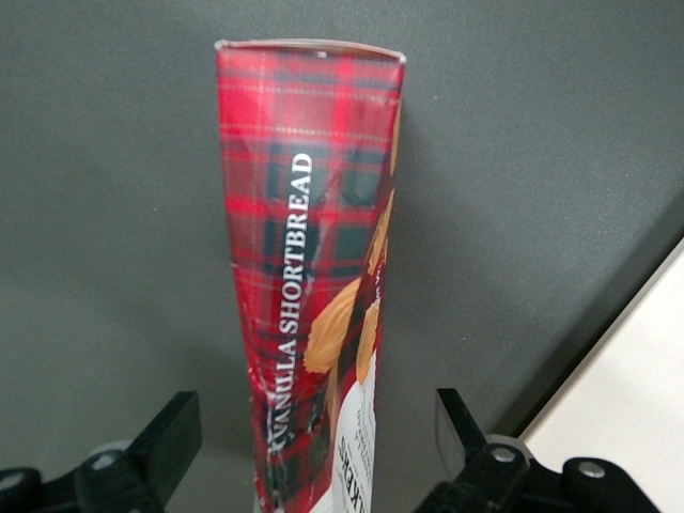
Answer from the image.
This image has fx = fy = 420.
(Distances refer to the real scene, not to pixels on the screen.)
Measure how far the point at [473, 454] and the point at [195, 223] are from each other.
0.16 metres

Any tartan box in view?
yep

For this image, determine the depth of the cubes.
I don't see any cubes in this image.

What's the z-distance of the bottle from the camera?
The camera can't see the bottle from here.

